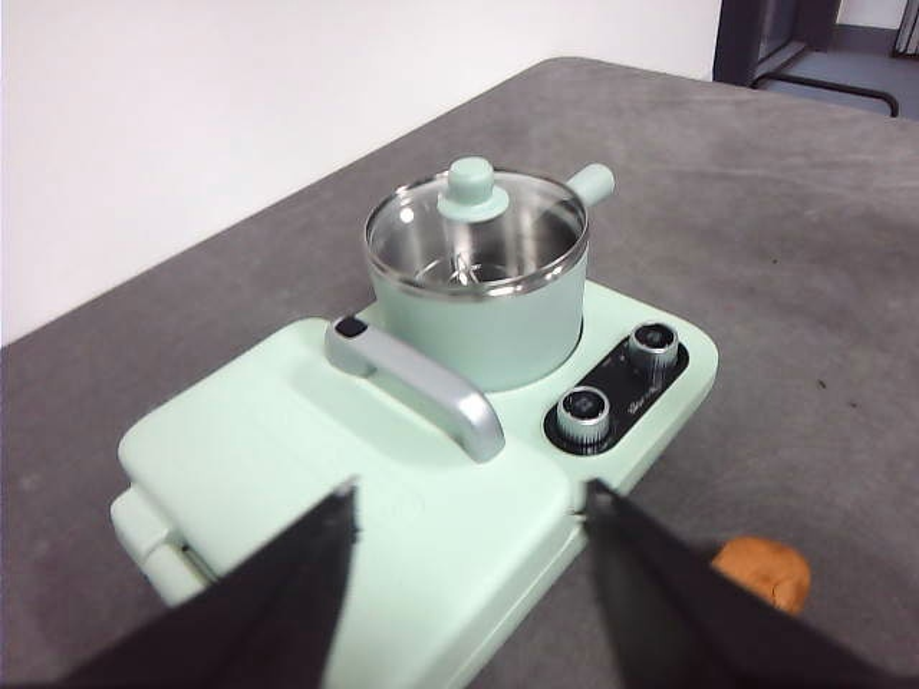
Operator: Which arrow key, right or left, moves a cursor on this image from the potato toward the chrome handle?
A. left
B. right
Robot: A
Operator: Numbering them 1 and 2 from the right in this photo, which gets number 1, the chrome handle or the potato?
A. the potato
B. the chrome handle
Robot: A
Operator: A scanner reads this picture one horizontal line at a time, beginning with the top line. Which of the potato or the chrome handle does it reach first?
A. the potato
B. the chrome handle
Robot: B
